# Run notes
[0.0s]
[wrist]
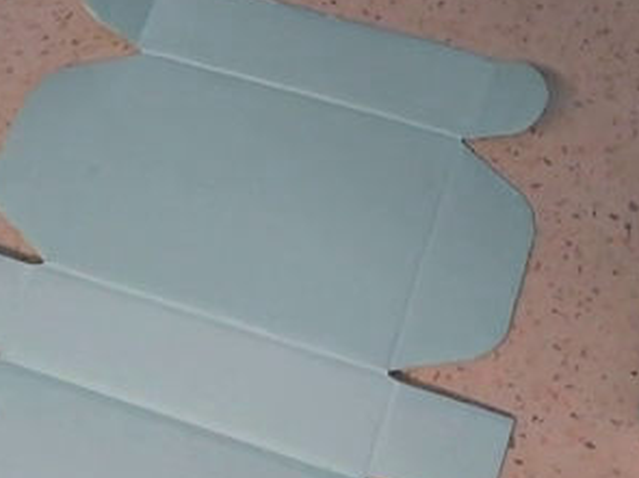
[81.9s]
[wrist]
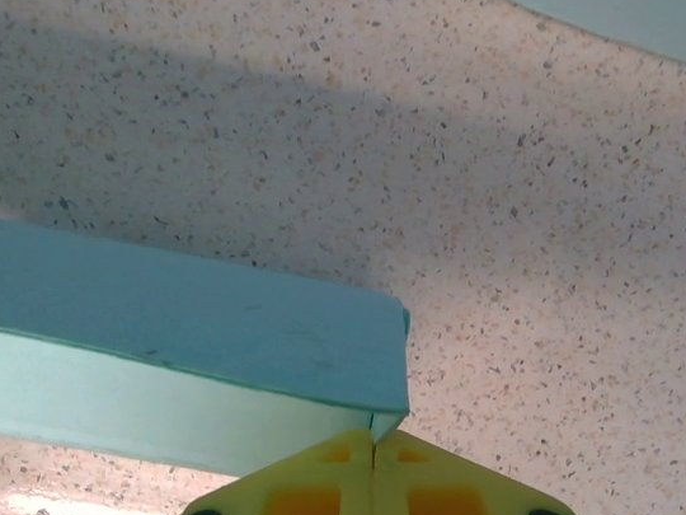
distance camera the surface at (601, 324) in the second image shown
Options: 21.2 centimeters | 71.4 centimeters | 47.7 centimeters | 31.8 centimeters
21.2 centimeters
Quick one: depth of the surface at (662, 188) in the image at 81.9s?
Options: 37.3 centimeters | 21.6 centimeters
21.6 centimeters
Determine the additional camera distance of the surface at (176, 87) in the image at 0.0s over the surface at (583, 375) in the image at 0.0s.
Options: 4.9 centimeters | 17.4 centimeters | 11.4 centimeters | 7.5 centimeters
4.9 centimeters
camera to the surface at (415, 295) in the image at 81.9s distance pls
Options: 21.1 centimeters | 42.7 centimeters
21.1 centimeters
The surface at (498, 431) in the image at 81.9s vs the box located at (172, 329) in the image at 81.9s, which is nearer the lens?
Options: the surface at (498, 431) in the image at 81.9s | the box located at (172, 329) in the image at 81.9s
the box located at (172, 329) in the image at 81.9s
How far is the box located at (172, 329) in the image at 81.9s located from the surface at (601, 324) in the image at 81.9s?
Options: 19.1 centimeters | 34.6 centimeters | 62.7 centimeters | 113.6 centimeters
19.1 centimeters
